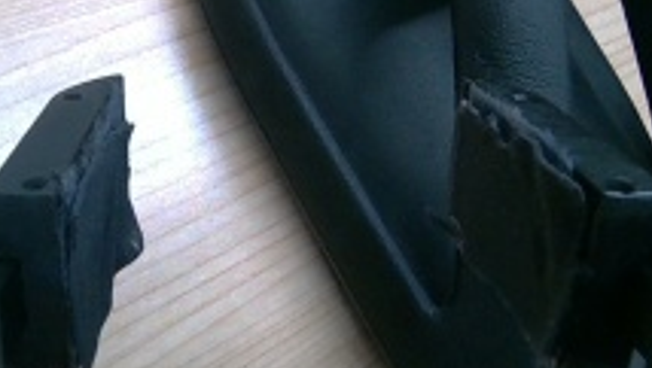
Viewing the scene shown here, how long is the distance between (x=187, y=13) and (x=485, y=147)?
10.7 cm

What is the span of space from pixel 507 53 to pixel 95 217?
101 millimetres

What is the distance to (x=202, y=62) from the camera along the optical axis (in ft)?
0.572

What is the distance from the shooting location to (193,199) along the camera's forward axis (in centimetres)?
16.4

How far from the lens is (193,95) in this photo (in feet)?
0.560

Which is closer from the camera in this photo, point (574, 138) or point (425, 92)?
point (574, 138)

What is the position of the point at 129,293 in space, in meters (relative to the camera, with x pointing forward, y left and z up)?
(0.151, 0.046, -0.026)

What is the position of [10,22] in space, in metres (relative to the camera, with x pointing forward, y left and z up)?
(0.152, 0.079, 0.040)

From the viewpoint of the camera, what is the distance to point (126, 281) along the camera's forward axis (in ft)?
0.496

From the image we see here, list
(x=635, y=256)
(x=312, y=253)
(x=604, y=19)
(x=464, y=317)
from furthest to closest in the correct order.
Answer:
(x=604, y=19) → (x=312, y=253) → (x=464, y=317) → (x=635, y=256)

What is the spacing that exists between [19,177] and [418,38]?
0.140m

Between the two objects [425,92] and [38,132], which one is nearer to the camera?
[38,132]

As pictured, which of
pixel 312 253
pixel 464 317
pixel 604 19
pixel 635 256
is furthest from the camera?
pixel 604 19

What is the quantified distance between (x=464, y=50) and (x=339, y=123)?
33 mm

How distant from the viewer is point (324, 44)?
174mm

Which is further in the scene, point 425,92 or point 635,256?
point 425,92

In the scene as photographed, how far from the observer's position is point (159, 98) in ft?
0.544

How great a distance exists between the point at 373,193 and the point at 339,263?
0.020 m

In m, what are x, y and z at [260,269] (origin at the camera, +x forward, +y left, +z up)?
(0.167, 0.017, -0.021)

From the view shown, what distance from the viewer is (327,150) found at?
0.157 m

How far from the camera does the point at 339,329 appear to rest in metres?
0.173

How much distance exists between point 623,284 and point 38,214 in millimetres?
66

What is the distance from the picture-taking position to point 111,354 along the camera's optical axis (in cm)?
14.6
